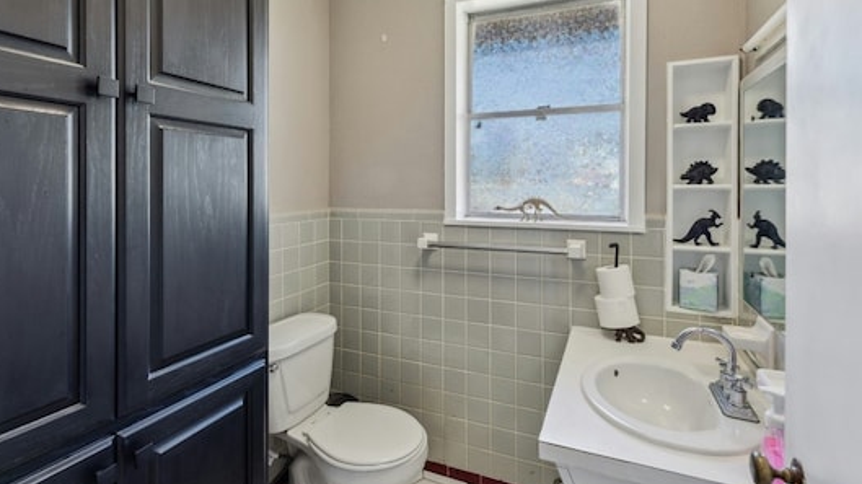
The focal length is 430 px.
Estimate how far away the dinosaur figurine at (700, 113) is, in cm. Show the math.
Edge pixels: (681, 117), (715, 106)
Physical size ≈ 13.4 cm
Size in pixels = sqrt((715 - 681)^2 + (117 - 106)^2) = 36 px
Depth = focal length * physical size / size in pixels = 430 * 13.4 / 36 = 160.1 cm
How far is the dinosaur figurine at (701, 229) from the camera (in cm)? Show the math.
Edge pixels: (676, 243), (715, 210)
Physical size ≈ 19.0 cm
Size in pixels = sqrt((715 - 676)^2 + (243 - 210)^2) = 51 px
Depth = focal length * physical size / size in pixels = 430 * 19.0 / 51 = 160.2 cm
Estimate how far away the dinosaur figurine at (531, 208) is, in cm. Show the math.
Edge pixels: (494, 210), (550, 203)
Physical size ≈ 25.5 cm
Size in pixels = sqrt((550 - 494)^2 + (210 - 203)^2) = 56 px
Depth = focal length * physical size / size in pixels = 430 * 25.5 / 56 = 195.8 cm
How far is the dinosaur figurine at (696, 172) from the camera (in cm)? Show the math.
Edge pixels: (681, 174), (715, 174)
Physical size ≈ 12.6 cm
Size in pixels = 715 - 681 = 34 px
Depth = focal length * physical size / size in pixels = 430 * 12.6 / 34 = 159.4 cm
